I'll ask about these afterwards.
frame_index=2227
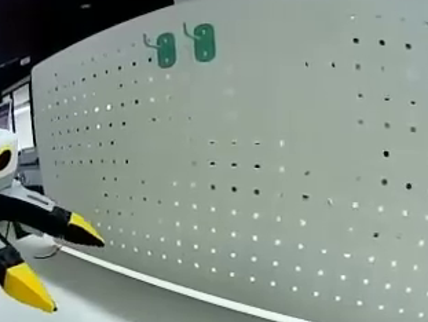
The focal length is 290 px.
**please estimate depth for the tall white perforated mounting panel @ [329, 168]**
26.6 cm

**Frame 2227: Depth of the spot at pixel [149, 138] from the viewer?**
35.9 cm

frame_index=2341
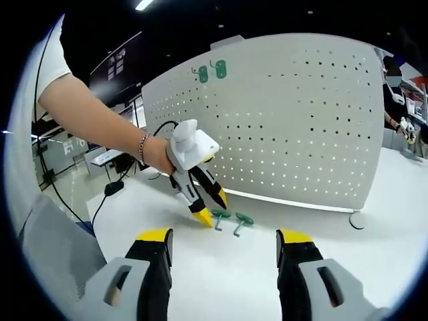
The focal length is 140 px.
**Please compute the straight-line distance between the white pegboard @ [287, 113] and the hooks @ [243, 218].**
22.7 cm

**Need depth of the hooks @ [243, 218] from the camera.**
27.5 cm

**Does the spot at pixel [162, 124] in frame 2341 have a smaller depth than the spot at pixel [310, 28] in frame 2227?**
no

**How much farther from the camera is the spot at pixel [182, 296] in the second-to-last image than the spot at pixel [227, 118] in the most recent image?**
5.2 cm

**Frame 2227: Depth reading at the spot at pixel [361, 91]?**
24.3 cm

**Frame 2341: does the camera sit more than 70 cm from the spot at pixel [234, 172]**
no

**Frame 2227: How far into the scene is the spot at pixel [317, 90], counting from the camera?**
26.2 cm

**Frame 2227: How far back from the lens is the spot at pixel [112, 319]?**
30.0 cm

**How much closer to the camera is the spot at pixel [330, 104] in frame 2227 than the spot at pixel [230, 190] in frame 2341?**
12.9 cm

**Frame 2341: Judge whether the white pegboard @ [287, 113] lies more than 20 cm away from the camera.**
yes

